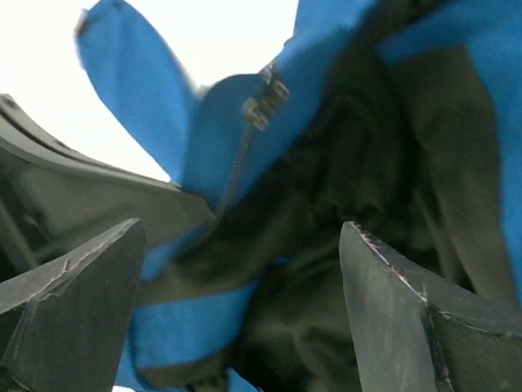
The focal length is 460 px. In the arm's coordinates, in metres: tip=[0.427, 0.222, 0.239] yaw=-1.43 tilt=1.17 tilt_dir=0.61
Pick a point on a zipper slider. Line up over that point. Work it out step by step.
Zipper slider: pixel (265, 101)
Spot straight below the gripper: (438, 224)
Error right in the image ≈ -0.011 m
Error up in the image ≈ 0.048 m
Image right, in the arm's axes = (cos(yaw), sin(yaw)) = (cos(-1.43), sin(-1.43)) = (0.140, -0.990)
Image up, in the arm's axes = (-sin(yaw), cos(yaw)) = (0.990, 0.140)
Move = error right × image right + error up × image up = -0.011 × (0.140, -0.990) + 0.048 × (0.990, 0.140) = (0.046, 0.018) m
New position = tip + move = (0.427, 0.222) + (0.046, 0.018) = (0.473, 0.240) m
Length of the move = √(0.046² + 0.018²) = 0.049 m
Lined up before the move (within 0.02 m)? 0.049 ≥ 0.02, so no
